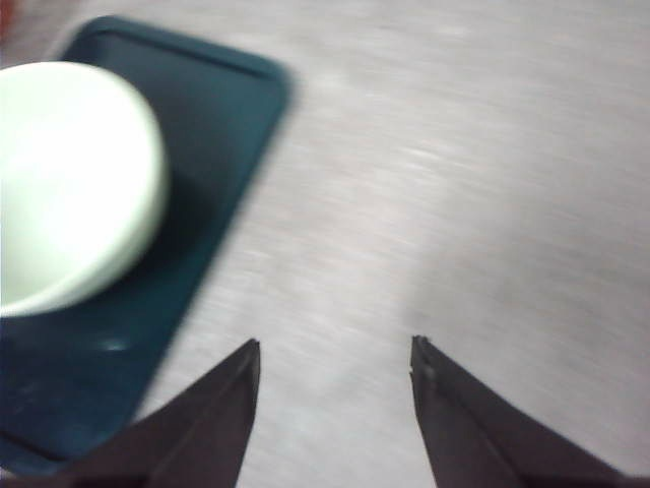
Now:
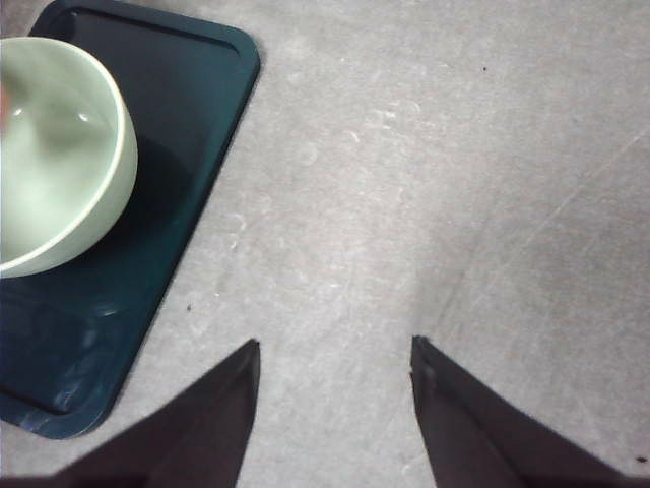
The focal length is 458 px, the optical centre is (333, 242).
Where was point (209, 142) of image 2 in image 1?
[235, 174]
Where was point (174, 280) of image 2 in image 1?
[184, 318]
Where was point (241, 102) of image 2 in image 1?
[270, 134]
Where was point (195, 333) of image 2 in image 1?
hidden
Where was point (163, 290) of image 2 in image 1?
[175, 328]
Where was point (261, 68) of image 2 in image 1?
[293, 100]
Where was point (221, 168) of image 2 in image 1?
[246, 201]
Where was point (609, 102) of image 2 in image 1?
out of view
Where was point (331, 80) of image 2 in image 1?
[365, 116]
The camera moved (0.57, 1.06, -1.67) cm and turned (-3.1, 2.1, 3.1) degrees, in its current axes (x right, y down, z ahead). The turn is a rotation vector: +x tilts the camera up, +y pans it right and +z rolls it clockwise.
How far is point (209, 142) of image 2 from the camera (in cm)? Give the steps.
In image 1: (235, 174)
Lens distortion: small
Without the rotation = (235, 174) rotated by (3.1, -2.1, -3.1) degrees = (212, 154)
Parallax in y = 154 − 142 = 12 px
Pixels from centre = 154 − 242 = -88 px
Depth = (focal length × move down − pixels from centre × move ahead) ÷ parallax = (458 × 1.06 − (-88) × (-1.67)) ÷ 12 = (485.48 − 146.96) ÷ 12 = 338.52 ÷ 12 = 28.2 cm
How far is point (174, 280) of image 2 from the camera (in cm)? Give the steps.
In image 1: (184, 318)
Lens distortion: small
Without the rotation = (184, 318) rotated by (3.1, -2.1, -3.1) degrees = (170, 302)
Parallax in y = 302 − 280 = 22 px
Pixels from centre = 302 − 242 = 60 px
Depth = (focal length × move down − pixels from centre × move ahead) ÷ parallax = (458 × 1.06 − 60 × (-1.67)) ÷ 22 = (485.48 − (-100.2)) ÷ 22 = 585.68 ÷ 22 = 26.6 cm
